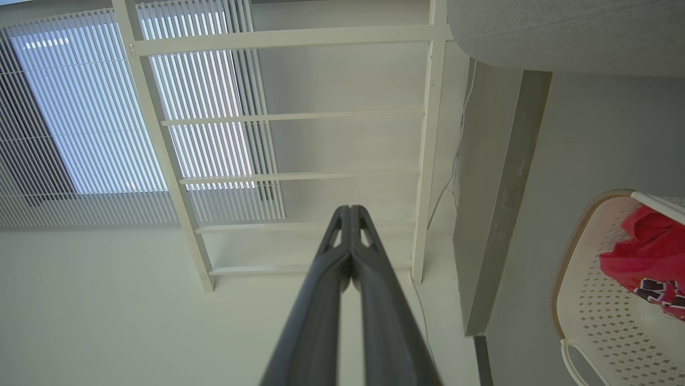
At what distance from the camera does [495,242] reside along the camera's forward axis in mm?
810

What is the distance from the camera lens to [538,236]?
683mm

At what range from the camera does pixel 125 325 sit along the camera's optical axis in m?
1.047

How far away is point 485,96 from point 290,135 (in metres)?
0.707

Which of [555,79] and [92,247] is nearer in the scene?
[555,79]

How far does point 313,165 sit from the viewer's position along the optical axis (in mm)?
1126

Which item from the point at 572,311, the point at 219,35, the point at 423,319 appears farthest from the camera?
the point at 423,319

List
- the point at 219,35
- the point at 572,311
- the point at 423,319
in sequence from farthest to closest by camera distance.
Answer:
the point at 423,319 → the point at 219,35 → the point at 572,311

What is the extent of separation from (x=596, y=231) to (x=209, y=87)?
1.052m

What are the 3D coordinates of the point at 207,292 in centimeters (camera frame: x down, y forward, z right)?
(43.3, 109.5, -57.0)

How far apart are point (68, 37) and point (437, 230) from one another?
1.662 meters

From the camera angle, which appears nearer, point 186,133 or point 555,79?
point 555,79

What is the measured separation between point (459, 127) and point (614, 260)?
2.417ft

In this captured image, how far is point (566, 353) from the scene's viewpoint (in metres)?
0.411

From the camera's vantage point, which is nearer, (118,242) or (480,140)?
(480,140)

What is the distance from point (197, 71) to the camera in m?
0.853

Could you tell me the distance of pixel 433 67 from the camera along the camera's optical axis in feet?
2.413

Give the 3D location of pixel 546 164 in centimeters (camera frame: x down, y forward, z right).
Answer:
(-6.5, 64.2, 50.9)

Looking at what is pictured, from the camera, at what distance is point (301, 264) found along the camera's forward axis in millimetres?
1085

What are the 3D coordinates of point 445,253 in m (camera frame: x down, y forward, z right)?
(0.262, 1.094, 0.431)

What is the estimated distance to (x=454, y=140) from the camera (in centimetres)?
104.1

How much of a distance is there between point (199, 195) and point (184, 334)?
56.1cm

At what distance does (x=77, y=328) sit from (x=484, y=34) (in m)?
1.685
